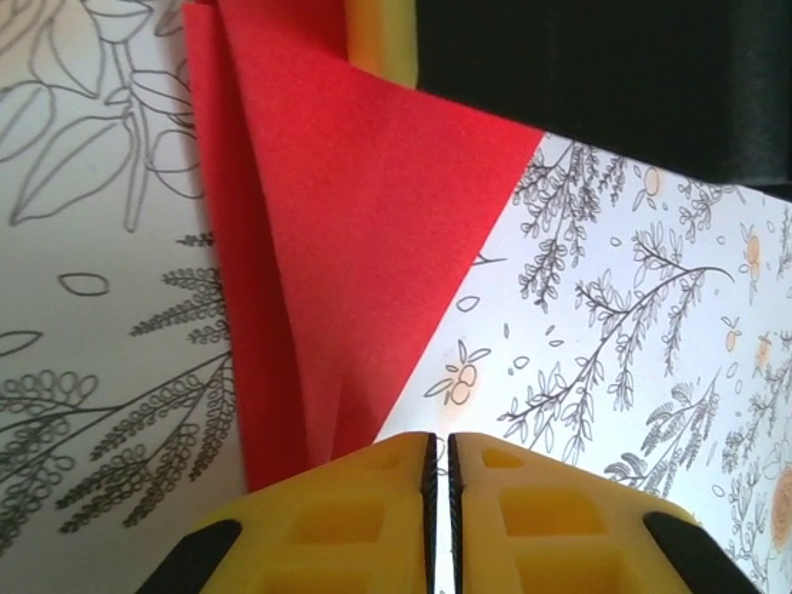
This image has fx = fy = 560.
To get the tool pointing straight at the black housing at (614,37), which way do I go and by how much (mm)? Count right and up as positive. (Use NOT_FOUND if it's out of view.)
(15, 67)
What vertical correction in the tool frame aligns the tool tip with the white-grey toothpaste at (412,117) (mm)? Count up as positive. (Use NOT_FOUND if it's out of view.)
NOT_FOUND
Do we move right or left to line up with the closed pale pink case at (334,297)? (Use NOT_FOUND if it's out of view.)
NOT_FOUND
